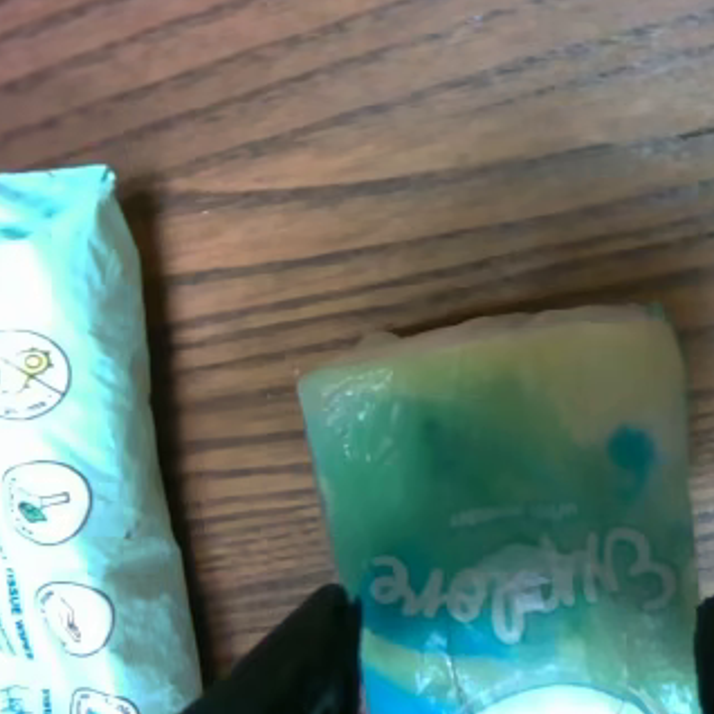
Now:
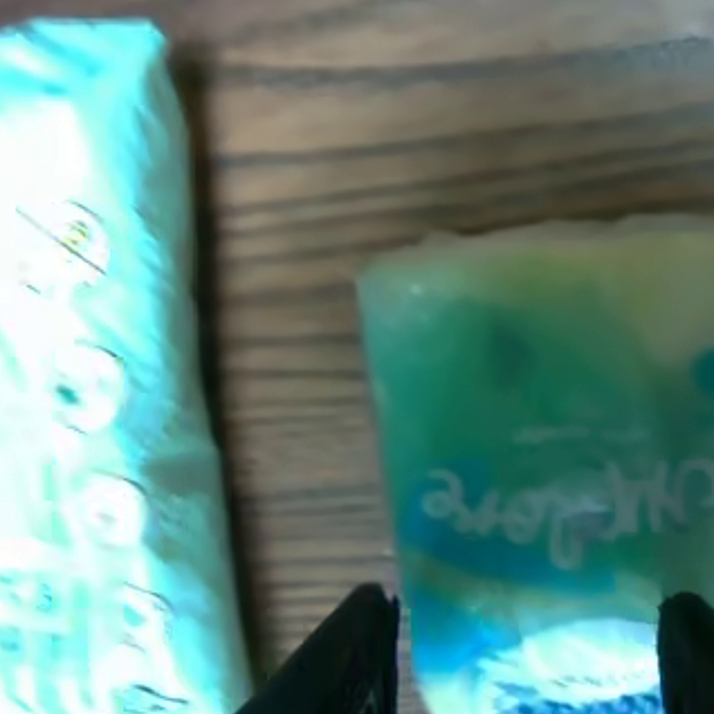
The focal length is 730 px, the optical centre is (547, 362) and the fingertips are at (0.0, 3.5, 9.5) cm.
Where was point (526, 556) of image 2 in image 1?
[471, 632]
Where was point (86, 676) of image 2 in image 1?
out of view
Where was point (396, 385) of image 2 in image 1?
[339, 479]
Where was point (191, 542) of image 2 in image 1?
[156, 643]
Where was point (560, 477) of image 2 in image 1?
[498, 554]
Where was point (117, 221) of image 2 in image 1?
[74, 345]
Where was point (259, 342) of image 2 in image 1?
[215, 444]
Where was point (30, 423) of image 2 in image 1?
out of view
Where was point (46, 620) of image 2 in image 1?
out of view
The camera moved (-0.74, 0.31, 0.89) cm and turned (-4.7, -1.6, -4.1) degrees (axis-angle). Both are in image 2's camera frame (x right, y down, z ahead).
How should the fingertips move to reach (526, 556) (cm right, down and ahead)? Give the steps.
Match in image 1: (471, 632)
Lens distortion: small
Without the rotation = (471, 632) rotated by (4.7, 1.6, 4.1) degrees = (477, 560)
Parallax in x = 477 - 526 = -49 px
Pixels from centre = 477 - 547 = -70 px
Depth = (focal length * move right - pixels from centre * move ahead) / parallax = (730 * (-0.74) - (-70) * 0.89) / (-49) = (-540.2 - (-62.3)) / (-49) = -477.9 / (-49) = 9.8 cm
Right of the camera = (x - centre x) * depth / focal length = (526 - 547) * 9.8 / 730 = -0.3 cm
Down from the camera = (y - centre y) * depth / focal length = (556 - 362) * 9.8 / 730 = 2.6 cm
From the fingertips = (right, down, depth) - fingertips = (-0.3, 2.6, 9.8) - (0.0, 3.5, 9.5) = (-0.3, -0.9, 0.3) cm
Between the fingers? maybe
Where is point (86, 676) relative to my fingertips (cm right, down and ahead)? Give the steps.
Match in image 1: out of view, so can't triangulate
Depth: about 11.6 cm
Right of the camera = (x - centre x) * depth / focal length = (86 - 547) * 11.6 / 730 = -7.3 cm
Down from the camera = (y - centre y) * depth / focal length = (676 - 362) * 11.6 / 730 = 5.0 cm
From the fingertips = (right, down, depth) - fingertips = (-7.3, 5.0, 11.6) - (0.0, 3.5, 9.5) = (-7.3, 1.5, 2.1) cm
Between the fingers? no
